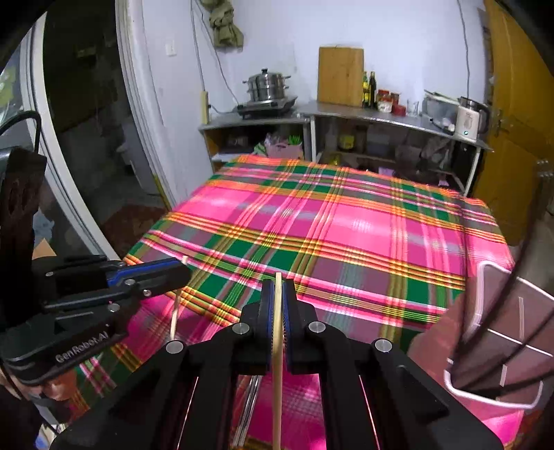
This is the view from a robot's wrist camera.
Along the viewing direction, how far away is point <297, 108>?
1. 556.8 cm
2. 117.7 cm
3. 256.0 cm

2

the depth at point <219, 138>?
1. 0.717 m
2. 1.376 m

2

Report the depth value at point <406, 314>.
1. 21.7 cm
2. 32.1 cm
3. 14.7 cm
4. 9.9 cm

1

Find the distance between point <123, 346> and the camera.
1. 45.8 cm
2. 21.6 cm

2

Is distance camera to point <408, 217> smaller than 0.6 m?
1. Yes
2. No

1

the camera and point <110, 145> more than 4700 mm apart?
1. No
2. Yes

1

